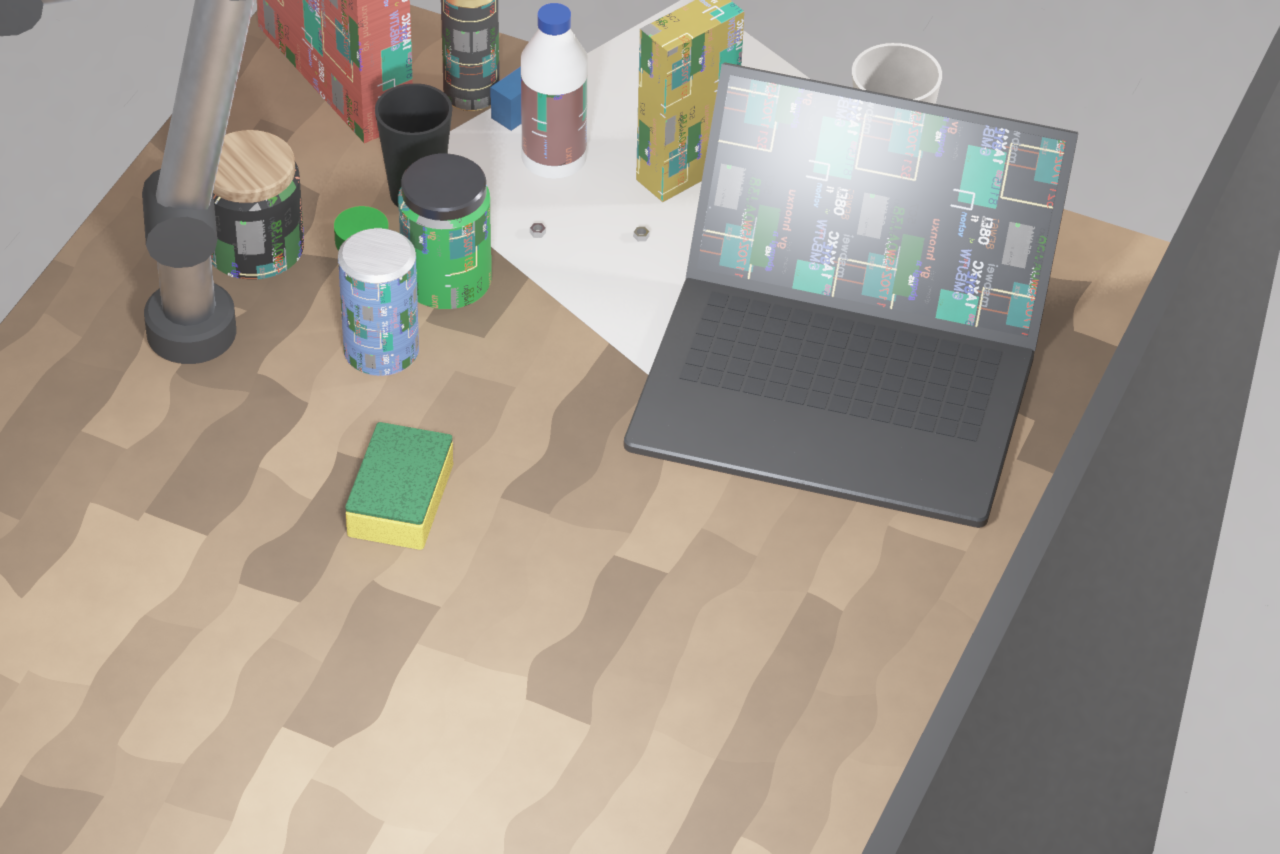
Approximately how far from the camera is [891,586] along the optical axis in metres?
2.924

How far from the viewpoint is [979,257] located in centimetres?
309.1

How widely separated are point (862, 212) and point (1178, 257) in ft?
1.569

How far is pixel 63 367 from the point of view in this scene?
307.8 cm

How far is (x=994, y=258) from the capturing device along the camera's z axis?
308.8 centimetres

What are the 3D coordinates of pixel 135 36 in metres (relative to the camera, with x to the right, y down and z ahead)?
(-0.676, -0.523, 4.732)

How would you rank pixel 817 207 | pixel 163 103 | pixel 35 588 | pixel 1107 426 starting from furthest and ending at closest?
pixel 163 103, pixel 817 207, pixel 35 588, pixel 1107 426

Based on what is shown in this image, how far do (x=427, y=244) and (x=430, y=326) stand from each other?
0.278 feet

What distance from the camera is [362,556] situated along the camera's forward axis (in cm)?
293.5

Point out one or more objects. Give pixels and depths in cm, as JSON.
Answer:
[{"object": "sponge", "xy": [399, 485], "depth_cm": 294.0}, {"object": "box", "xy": [682, 91], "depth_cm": 315.1}]

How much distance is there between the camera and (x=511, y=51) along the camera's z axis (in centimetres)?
337.6

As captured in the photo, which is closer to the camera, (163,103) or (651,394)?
(651,394)

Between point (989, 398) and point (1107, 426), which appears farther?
point (989, 398)

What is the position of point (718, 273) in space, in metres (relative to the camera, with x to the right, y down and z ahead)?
(0.070, -0.137, 3.145)

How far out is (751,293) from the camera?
10.299 feet

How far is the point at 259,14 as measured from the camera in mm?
3376

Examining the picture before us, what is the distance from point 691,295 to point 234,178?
41.5cm

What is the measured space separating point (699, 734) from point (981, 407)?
42.9 centimetres
